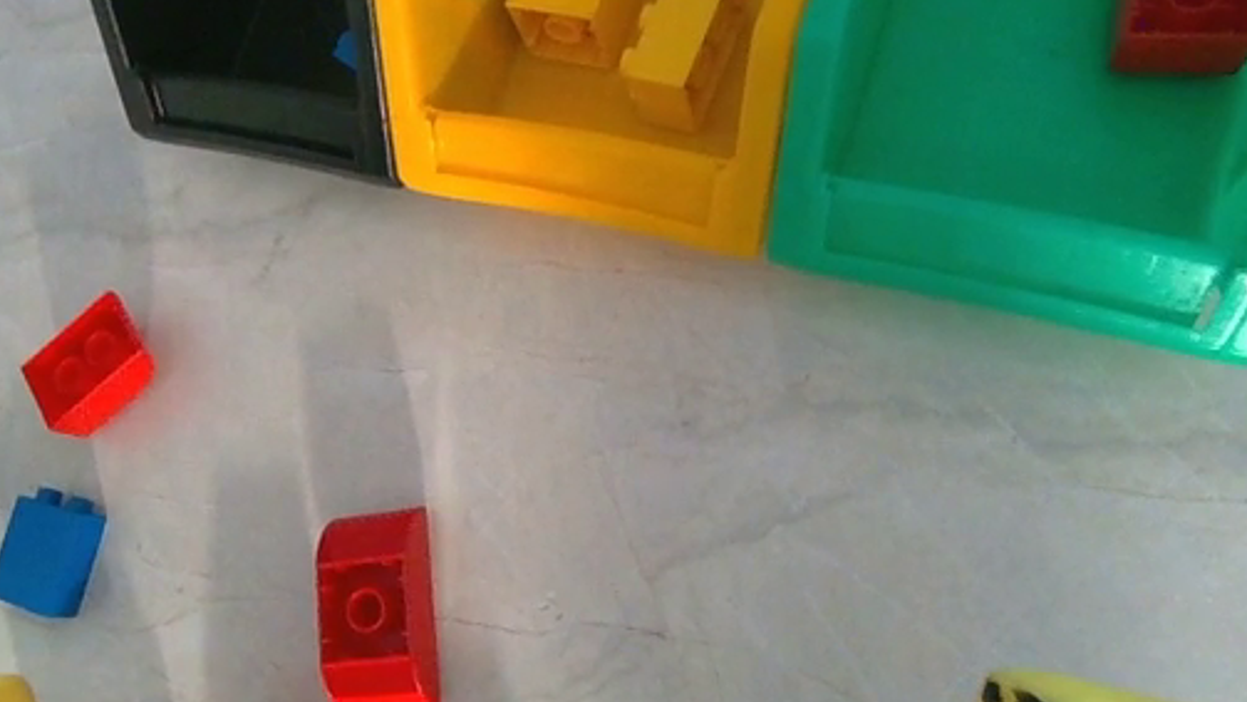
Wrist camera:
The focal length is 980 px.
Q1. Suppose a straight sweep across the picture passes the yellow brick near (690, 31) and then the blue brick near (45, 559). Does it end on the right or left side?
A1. Left

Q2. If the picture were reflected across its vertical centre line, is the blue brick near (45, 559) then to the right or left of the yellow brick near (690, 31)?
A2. Right

